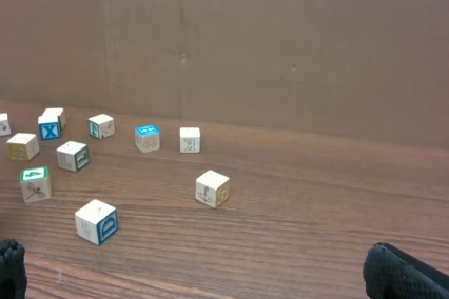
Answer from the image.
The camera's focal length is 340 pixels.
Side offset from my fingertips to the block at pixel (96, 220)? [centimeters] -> 10.7 to the left
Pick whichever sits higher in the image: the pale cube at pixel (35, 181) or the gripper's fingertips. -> the pale cube at pixel (35, 181)
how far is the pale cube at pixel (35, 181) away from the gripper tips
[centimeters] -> 36.4
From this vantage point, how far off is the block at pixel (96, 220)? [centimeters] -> 34.0
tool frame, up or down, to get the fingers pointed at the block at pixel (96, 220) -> down
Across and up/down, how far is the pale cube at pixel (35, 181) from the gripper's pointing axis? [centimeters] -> 19.9 to the left / 14.6 down
